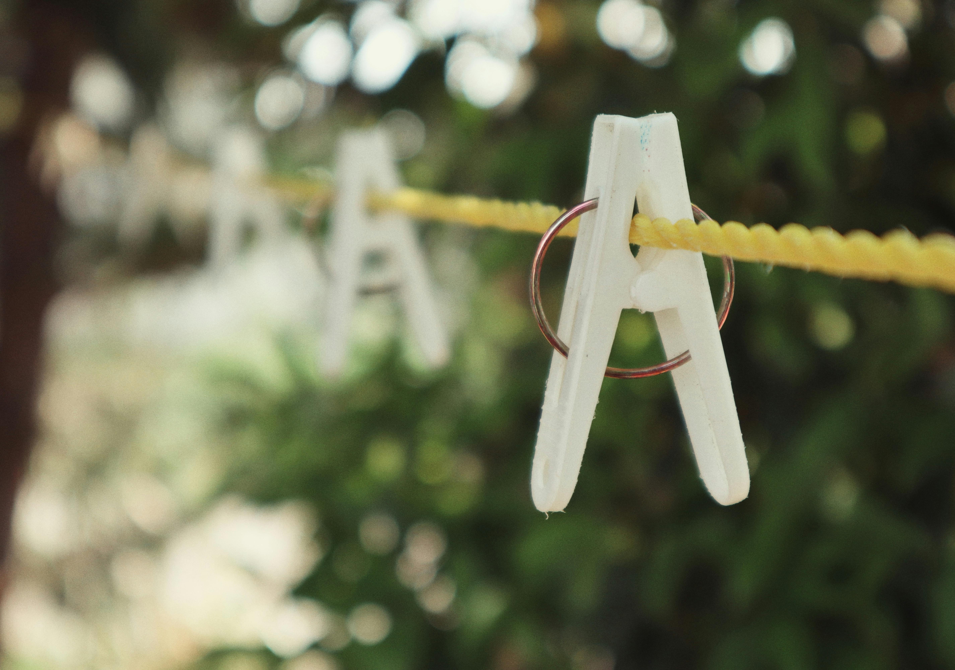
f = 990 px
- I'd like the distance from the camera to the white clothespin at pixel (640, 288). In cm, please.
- 18.3 centimeters
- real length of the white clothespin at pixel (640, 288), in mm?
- 73 millimeters
